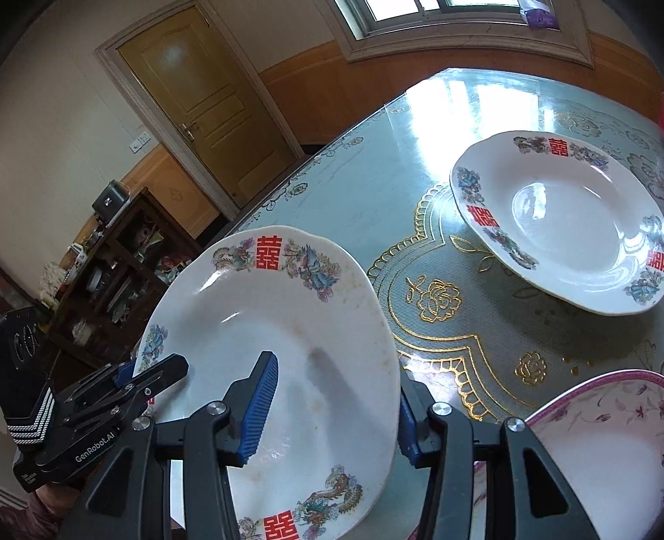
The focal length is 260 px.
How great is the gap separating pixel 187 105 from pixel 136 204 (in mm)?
993

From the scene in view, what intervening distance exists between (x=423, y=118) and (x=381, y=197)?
0.203 meters

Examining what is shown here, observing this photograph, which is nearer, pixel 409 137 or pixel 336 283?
pixel 336 283

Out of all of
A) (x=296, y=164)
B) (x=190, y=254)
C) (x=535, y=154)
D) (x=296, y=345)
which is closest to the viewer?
(x=296, y=345)

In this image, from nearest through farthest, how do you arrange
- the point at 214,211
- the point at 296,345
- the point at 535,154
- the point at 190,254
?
the point at 296,345 < the point at 535,154 < the point at 190,254 < the point at 214,211

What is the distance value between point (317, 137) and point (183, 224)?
56.26 inches

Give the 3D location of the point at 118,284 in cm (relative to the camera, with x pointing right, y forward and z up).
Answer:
(-162.0, 150.5, -7.7)

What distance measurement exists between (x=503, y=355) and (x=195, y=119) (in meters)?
2.481

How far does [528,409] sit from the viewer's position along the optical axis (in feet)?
0.312

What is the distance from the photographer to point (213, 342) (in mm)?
167

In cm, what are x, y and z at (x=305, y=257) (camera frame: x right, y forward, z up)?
(-1.3, 13.2, 0.6)

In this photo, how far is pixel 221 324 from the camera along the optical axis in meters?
0.168

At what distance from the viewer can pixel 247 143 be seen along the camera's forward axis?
2178mm

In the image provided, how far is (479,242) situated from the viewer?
0.173 m

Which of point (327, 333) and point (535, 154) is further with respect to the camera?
point (535, 154)

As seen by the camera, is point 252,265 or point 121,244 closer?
point 252,265

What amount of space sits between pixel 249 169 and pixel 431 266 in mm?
2481

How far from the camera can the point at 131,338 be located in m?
1.644

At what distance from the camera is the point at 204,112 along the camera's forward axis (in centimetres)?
179.2

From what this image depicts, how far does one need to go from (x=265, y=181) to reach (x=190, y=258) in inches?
42.78

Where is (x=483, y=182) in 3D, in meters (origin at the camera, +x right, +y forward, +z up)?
(0.116, 0.169, 0.069)

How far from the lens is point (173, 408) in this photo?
14.9cm

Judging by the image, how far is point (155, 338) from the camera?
165mm
